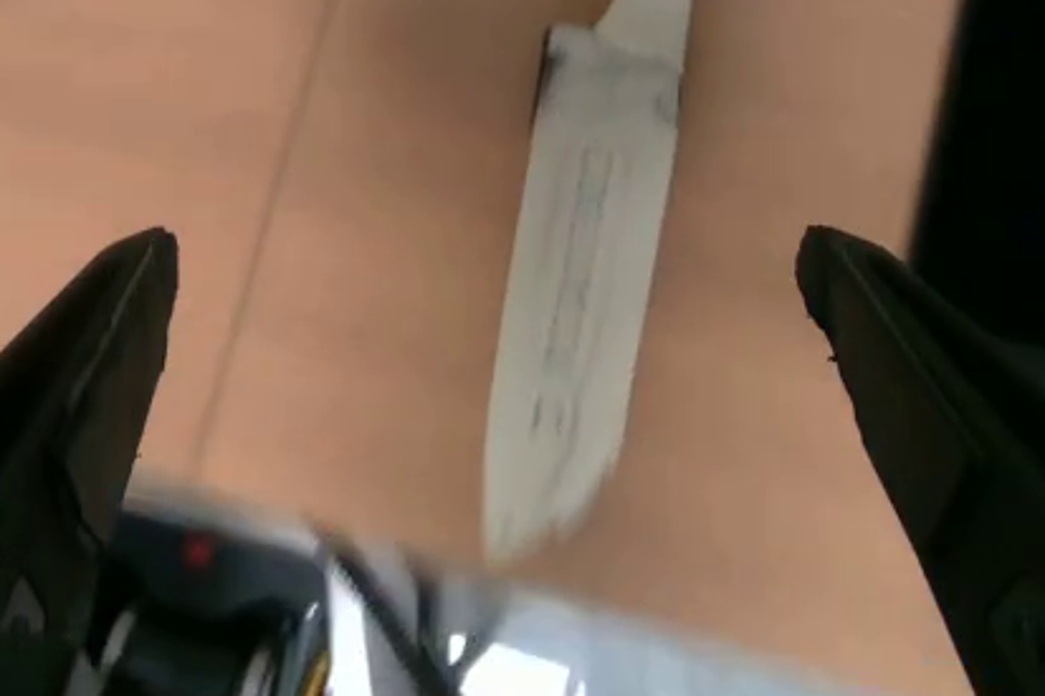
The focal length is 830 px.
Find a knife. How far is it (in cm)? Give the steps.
Pixel: (600, 249)
Edges: (528, 176), (665, 198)
Span in pixels = √((665 - 528)² + (198 - 176)²) = 139 px
Real span ≈ 3.8 cm
Distance from the camera = focal length · real span / span in pixels = 830 · 3.8 / 139 = 22.7 cm
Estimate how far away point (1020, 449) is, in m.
0.085
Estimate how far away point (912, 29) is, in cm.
25.7
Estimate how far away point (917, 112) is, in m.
0.257
